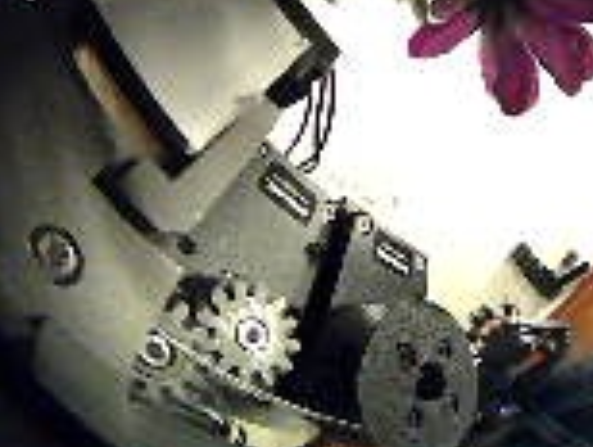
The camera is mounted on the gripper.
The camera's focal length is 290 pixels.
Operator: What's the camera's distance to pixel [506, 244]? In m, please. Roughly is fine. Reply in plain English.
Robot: It's about 1.3m away.
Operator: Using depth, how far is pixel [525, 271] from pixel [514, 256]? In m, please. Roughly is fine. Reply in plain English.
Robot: About 0.1m.
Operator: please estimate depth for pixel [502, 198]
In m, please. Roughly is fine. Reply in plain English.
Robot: It's 1.2m away.
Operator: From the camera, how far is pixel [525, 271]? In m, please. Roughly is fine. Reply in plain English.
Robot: 1.3m, roughly.
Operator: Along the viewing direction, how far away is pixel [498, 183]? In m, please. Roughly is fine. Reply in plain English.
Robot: About 1.2m from the camera.
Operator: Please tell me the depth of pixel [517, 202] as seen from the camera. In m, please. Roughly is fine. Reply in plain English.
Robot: That's 1.2m.
